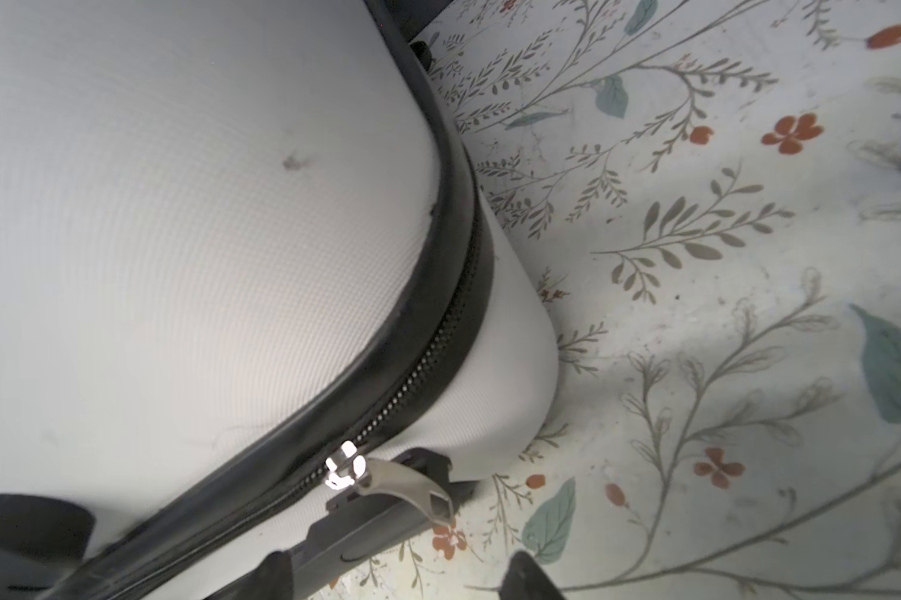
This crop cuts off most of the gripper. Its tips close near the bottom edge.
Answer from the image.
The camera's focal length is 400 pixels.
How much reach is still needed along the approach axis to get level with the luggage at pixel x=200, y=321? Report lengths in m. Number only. 0.008
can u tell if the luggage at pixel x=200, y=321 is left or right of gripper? left
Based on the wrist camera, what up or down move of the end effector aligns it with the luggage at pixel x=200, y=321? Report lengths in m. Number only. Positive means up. +0.057
